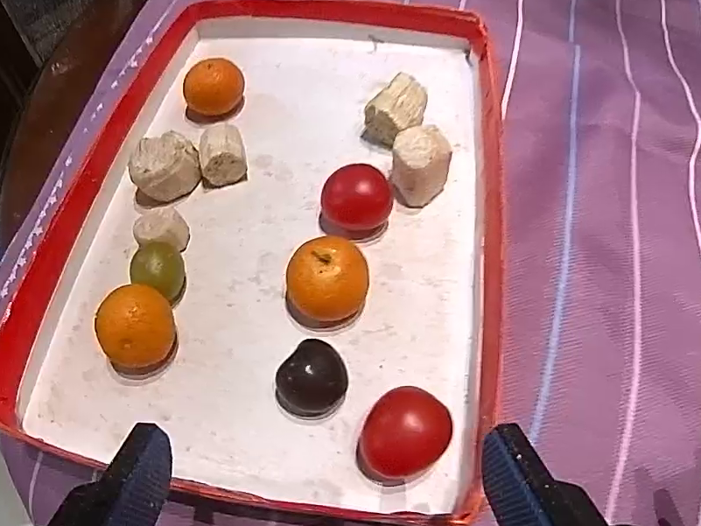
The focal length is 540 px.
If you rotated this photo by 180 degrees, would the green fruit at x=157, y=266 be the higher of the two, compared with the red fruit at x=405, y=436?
No.
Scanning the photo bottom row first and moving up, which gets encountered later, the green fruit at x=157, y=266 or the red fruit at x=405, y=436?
The green fruit.
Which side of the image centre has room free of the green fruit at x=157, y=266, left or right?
Right.
